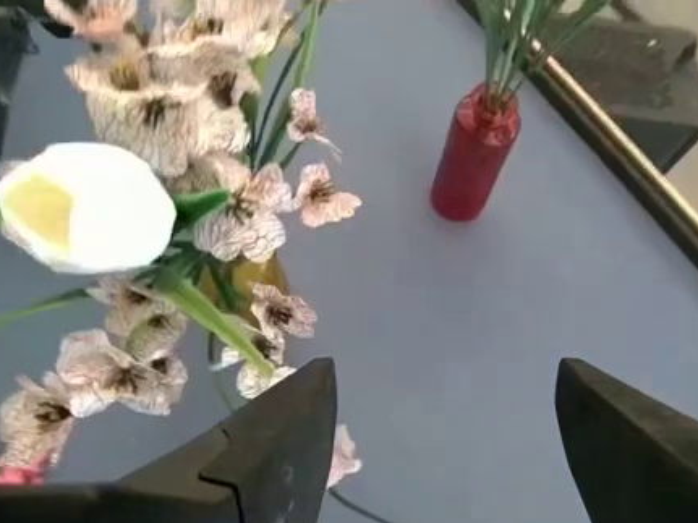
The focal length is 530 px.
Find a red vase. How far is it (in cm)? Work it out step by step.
Pixel: (485, 128)
Edges: (445, 145), (502, 164)
Size in the image = √((502 − 445)² + (164 − 145)²) = 60 px
Actual size ≈ 4.7 cm
Depth = focal length × actual size / size in the image = 530 × 4.7 / 60 = 41.5 cm
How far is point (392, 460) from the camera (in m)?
0.404
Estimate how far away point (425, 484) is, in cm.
40.0
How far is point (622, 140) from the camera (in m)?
0.527
